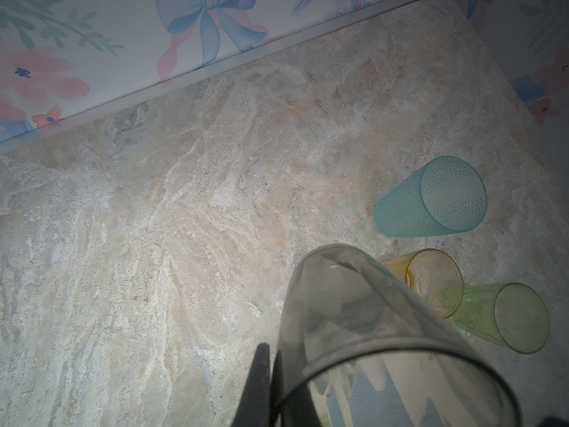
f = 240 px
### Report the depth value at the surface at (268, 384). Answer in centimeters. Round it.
7 centimeters

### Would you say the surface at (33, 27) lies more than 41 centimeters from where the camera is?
no

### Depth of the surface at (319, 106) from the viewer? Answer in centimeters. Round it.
40 centimeters

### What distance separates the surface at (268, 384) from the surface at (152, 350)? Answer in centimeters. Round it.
29 centimeters

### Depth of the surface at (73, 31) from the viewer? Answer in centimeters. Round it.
27 centimeters

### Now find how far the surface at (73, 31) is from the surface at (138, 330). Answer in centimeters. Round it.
34 centimeters

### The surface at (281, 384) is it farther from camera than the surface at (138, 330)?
no

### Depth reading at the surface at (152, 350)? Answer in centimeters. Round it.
29 centimeters

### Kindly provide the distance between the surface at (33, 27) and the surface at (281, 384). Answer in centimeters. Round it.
39 centimeters

